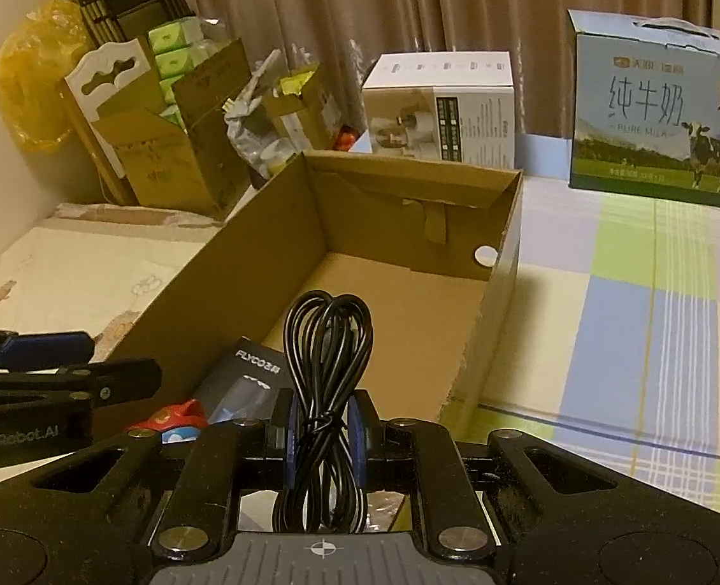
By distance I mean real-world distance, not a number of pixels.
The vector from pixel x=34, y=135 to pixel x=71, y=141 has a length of 0.13 m.
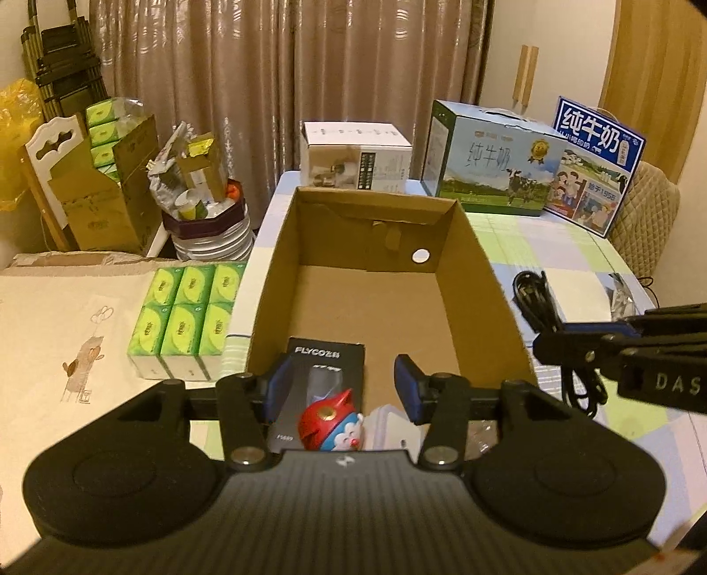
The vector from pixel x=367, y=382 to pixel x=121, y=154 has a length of 0.94 m.
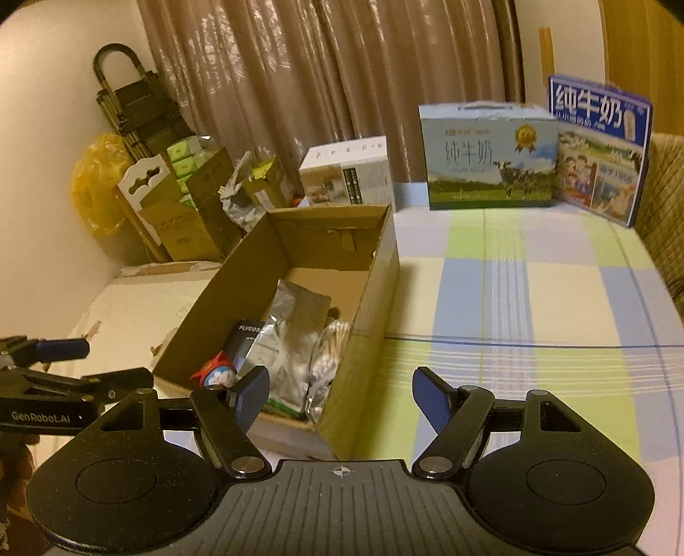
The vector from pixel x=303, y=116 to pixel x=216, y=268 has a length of 0.91 m.
